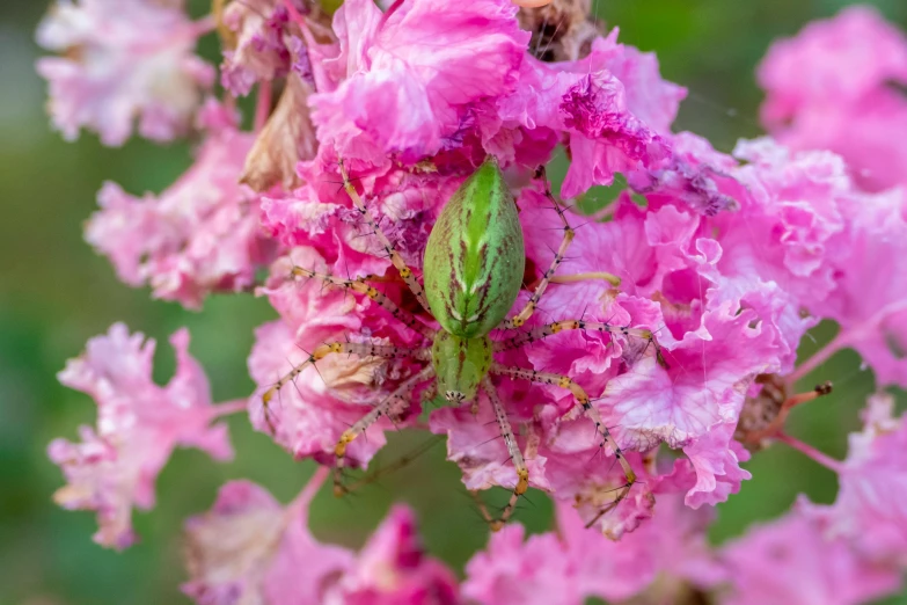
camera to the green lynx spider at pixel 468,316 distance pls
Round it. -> 10 centimetres.
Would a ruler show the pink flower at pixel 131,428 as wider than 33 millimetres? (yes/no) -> No.
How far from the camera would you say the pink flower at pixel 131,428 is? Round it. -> 12 centimetres.
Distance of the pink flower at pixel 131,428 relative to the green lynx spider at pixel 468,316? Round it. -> 4 centimetres.
